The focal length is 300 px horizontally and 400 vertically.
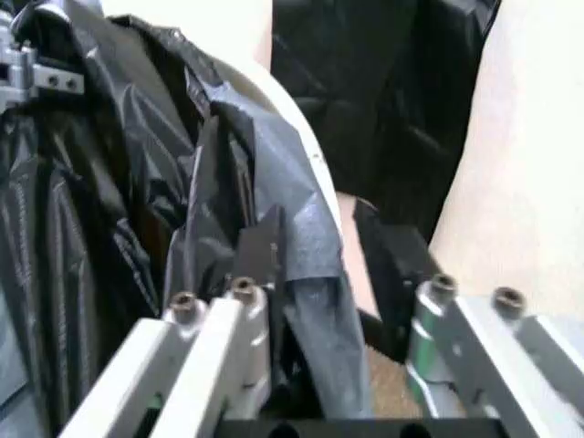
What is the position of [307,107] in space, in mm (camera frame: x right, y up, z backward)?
(29, 127, -443)

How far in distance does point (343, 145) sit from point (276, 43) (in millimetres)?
150

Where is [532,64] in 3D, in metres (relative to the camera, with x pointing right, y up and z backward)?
(0.287, 0.138, -0.345)

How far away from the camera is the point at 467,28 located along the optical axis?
30.3 cm

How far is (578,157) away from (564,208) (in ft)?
0.163

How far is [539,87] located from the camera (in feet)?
1.140

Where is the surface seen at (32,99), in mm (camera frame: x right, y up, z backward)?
(-156, 55, -179)

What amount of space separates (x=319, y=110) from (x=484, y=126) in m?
0.220

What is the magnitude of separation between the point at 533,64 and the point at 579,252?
192 millimetres

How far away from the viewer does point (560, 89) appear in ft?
1.114

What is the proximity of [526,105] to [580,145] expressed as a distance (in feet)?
0.223

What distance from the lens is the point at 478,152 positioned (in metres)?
0.398

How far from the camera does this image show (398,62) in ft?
1.285

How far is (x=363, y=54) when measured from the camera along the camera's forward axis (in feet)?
1.337

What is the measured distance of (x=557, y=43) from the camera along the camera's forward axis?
0.329 metres

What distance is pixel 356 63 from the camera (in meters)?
0.413

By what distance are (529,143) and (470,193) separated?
80mm

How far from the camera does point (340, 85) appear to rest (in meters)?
0.428
